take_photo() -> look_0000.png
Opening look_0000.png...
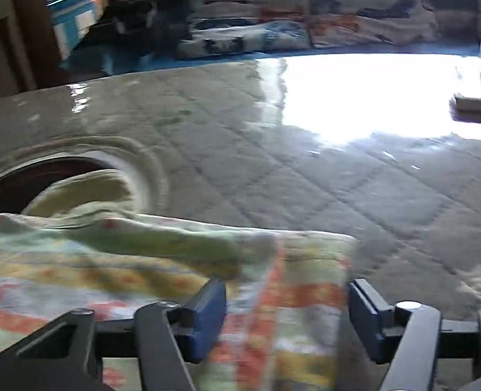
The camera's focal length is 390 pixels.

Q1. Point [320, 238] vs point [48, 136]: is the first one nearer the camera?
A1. Yes

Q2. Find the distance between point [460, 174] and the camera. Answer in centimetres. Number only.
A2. 23.3

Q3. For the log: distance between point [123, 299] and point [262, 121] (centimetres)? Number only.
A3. 22.0

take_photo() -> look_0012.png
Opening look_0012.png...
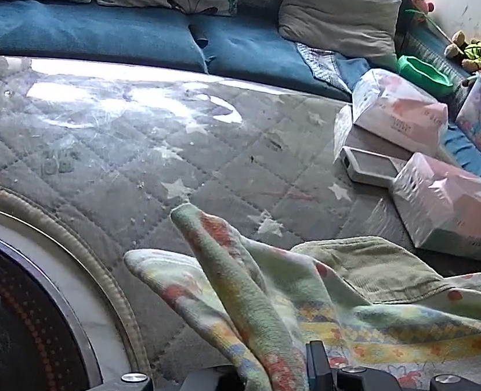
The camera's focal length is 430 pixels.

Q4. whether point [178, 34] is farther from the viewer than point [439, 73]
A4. No

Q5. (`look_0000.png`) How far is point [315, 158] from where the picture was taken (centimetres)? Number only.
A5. 27.5

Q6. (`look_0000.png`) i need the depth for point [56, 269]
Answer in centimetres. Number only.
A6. 18.0

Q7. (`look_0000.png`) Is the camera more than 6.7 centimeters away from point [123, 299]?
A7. Yes

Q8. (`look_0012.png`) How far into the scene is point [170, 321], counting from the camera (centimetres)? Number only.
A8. 23.4

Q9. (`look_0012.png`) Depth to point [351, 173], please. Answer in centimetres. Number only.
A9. 41.5

